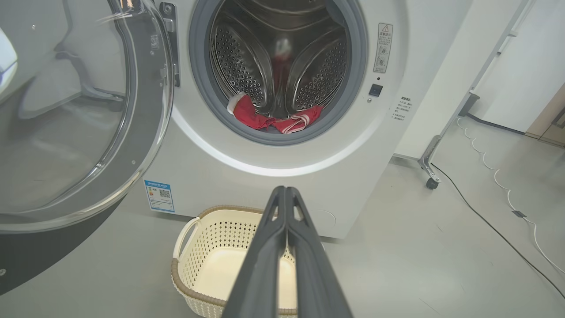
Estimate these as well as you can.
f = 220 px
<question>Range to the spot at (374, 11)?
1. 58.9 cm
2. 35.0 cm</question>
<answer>2. 35.0 cm</answer>
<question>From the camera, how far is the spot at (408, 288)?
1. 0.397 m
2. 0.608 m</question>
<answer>2. 0.608 m</answer>
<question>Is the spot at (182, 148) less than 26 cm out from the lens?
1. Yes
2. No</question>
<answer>2. No</answer>
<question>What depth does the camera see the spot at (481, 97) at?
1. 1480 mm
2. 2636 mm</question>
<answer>2. 2636 mm</answer>
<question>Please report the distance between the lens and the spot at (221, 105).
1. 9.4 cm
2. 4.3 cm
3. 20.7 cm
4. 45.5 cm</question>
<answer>4. 45.5 cm</answer>
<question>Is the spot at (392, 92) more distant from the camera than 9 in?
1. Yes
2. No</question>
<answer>1. Yes</answer>
